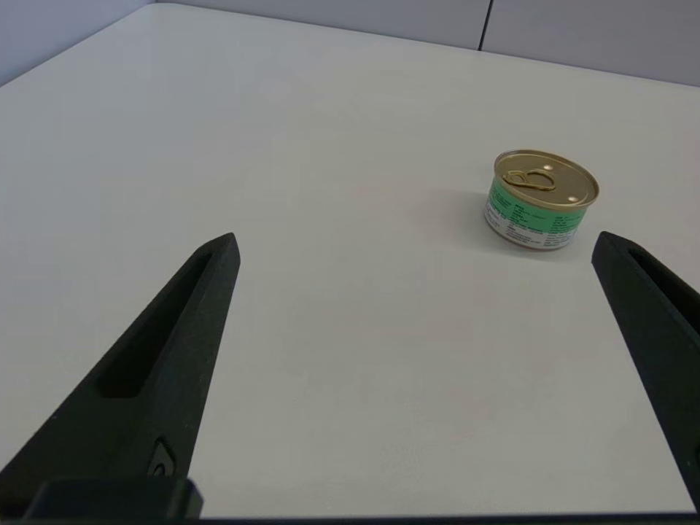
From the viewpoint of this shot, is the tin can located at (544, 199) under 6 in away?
No.

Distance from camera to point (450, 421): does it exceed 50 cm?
No.

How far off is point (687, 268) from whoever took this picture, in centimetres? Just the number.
28.9

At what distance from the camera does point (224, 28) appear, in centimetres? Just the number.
56.8

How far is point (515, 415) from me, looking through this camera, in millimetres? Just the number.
202

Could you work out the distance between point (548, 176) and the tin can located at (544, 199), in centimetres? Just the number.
2.6

